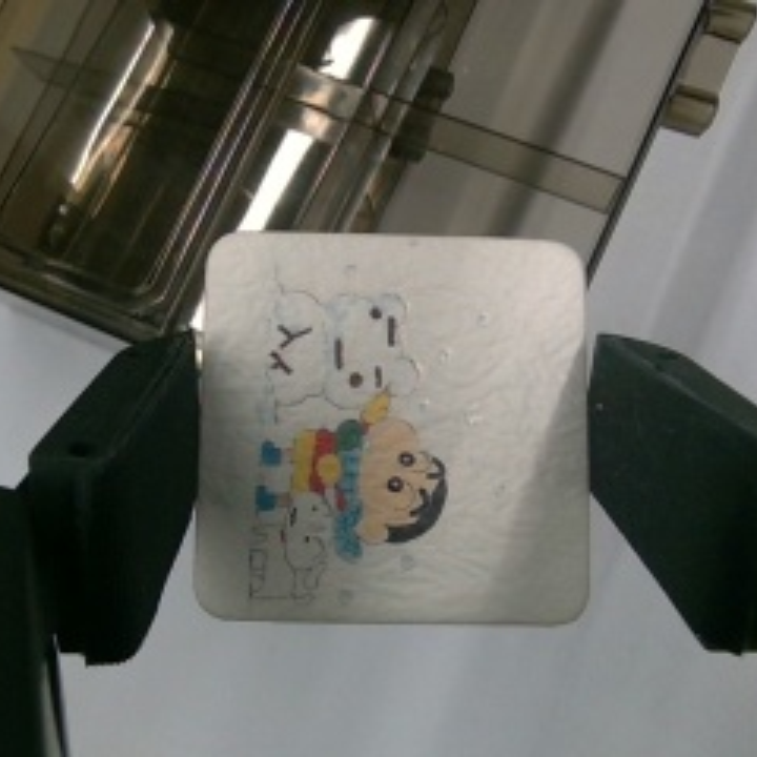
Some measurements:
The camera is separated from the square cartoon card seen at (392, 496) by 4 inches.
The real-world width of the square cartoon card seen at (392, 496) is close to 2 inches.
